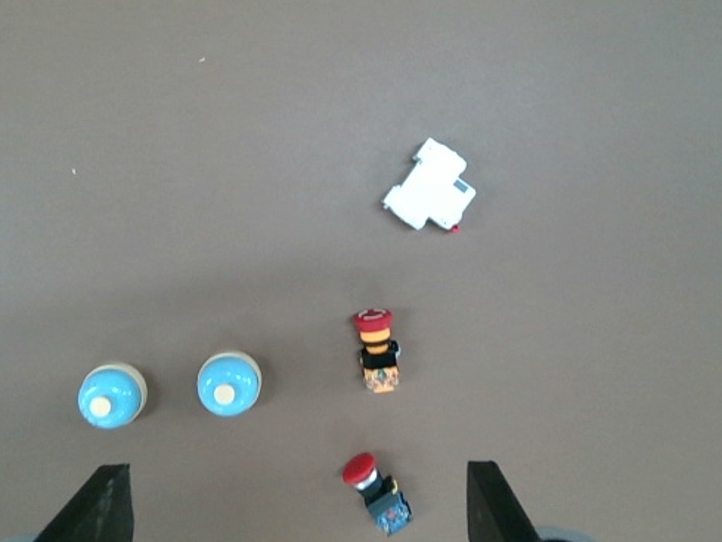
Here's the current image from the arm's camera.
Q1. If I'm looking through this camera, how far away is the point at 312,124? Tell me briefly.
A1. The camera depth at the point at 312,124 is 55.1 centimetres.

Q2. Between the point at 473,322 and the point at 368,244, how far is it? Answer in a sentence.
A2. The point at 368,244 and the point at 473,322 are 13.3 centimetres apart.

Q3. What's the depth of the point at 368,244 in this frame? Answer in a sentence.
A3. The distance between the lens and the point at 368,244 is 56.9 centimetres.

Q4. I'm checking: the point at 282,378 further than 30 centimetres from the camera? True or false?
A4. True

